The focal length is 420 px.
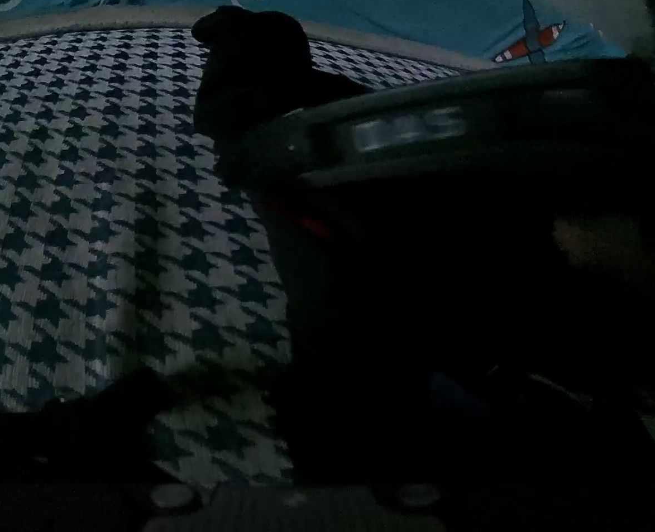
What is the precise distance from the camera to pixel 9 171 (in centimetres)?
18.6

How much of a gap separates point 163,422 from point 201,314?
0.174 feet

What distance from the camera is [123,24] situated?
1.065 ft

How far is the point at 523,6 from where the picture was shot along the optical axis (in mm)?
525

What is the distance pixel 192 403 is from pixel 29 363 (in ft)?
0.229

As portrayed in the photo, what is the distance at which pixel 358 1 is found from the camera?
1.430ft

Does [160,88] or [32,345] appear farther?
[160,88]

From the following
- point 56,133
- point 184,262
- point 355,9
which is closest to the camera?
point 184,262

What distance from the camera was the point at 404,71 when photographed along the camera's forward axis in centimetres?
42.3

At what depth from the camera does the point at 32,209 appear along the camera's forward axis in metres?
0.179

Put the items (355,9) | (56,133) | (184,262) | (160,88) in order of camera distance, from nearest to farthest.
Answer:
(184,262) → (56,133) → (160,88) → (355,9)

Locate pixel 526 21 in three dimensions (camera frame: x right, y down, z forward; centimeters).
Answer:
(33.5, -39.9, 54.0)

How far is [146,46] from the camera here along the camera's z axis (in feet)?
1.009

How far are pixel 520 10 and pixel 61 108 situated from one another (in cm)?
65.6

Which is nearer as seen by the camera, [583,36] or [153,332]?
[153,332]

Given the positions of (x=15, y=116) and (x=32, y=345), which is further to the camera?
(x=15, y=116)

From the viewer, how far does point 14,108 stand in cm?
21.5

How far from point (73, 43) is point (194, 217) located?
0.822 feet

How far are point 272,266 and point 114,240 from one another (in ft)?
0.260

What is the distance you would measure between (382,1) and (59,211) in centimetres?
45.5

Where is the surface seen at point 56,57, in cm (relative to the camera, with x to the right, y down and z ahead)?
(-22.7, -18.2, 26.6)

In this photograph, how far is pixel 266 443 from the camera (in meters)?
0.145

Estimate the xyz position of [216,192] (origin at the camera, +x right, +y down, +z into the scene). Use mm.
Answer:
(-63, -42, 227)
